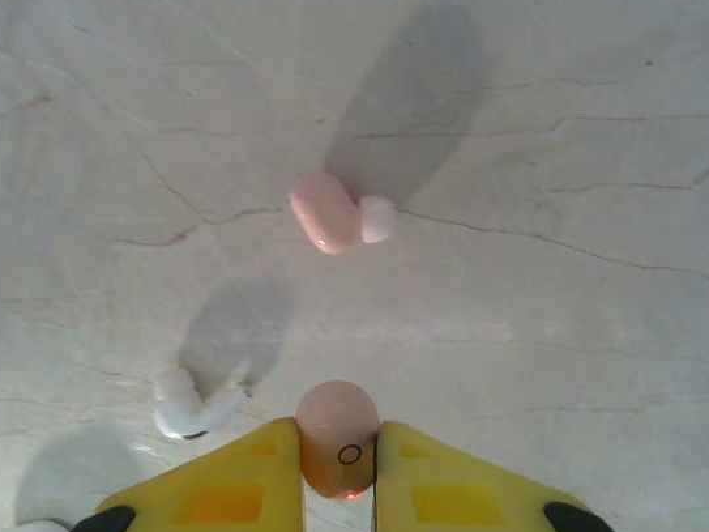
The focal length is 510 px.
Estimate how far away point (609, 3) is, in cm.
11.0
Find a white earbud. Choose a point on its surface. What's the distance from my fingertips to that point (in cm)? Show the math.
Where the fingertips would meet: pixel (337, 451), depth ≈ 9.3 cm
White earbud: pixel (183, 416), depth ≈ 16.1 cm
Ahead = object depth - fingertip depth = 16.1 - 9.3 = 6.8 cm
Right of the fingertips ≈ -4.8 cm
Down from the fingertips ≈ 1.5 cm
Distance = √(ahead² + right² + down²) = √(6.8² + (-4.8)² + 1.5²) = 8.5 cm
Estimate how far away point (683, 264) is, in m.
0.126
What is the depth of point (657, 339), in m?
0.134
